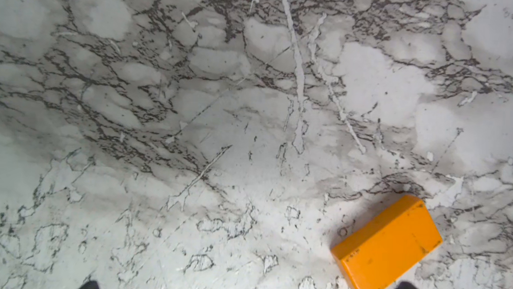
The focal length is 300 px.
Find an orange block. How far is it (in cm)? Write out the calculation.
Location: (379, 252)
Edge pixels: (345, 278), (430, 216)
Apparent size = √((430 - 345)² + (278 - 216)²) = 105 px
Real size ≈ 5.9 cm
Distance from the camera = focal length × real size / apparent size = 300 × 5.9 / 105 = 16.9 cm
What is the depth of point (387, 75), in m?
0.180
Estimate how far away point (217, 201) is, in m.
0.164
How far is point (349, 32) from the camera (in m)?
0.176
